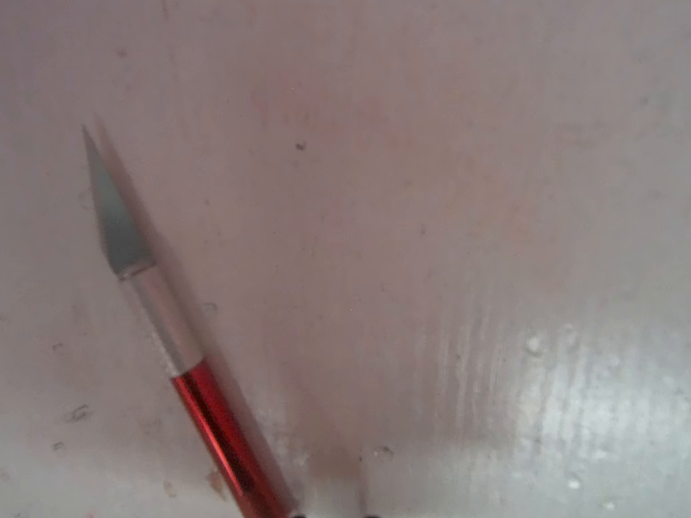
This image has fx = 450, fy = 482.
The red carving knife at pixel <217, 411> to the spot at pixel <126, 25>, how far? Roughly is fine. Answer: Estimated: 0.07 metres.
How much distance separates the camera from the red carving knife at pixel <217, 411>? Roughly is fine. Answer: It's roughly 0.09 metres from the lens.
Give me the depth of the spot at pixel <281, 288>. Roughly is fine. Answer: Roughly 0.08 metres.
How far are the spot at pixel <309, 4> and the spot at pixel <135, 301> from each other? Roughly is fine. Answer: approx 0.06 metres
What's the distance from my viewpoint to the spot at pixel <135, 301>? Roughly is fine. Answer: 0.09 metres or so.
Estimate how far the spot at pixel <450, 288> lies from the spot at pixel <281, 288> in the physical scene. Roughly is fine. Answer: My estimate is 0.03 metres.
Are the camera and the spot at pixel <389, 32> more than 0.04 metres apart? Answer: Yep
